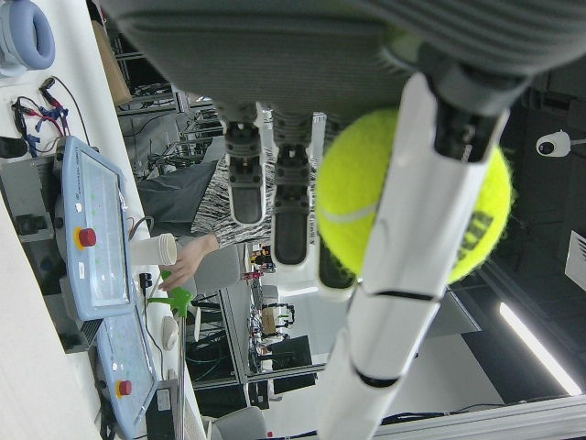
[INFO] true distance the spot at pixel (x=265, y=60) to the spot at pixel (x=132, y=32): 1.0 inches.
[INFO] camera distance difference the spot at pixel (x=123, y=308) vs the spot at pixel (x=384, y=136): 27.6 inches.
[INFO] distance camera to the ball at (x=352, y=180): 3.9 inches.
[INFO] distance the spot at pixel (x=384, y=136) to the ball at (x=352, y=180): 0.5 inches.
[INFO] est. distance the spot at pixel (x=335, y=161) to the spot at pixel (x=259, y=31): 1.4 inches.
[INFO] depth of the spot at pixel (x=265, y=60): 3.2 inches.
[INFO] the spot at pixel (x=335, y=161)/the spot at pixel (x=259, y=31) closer to camera: The spot at pixel (x=259, y=31).
[INFO] range the spot at pixel (x=211, y=67) to the spot at pixel (x=123, y=308): 31.4 inches.
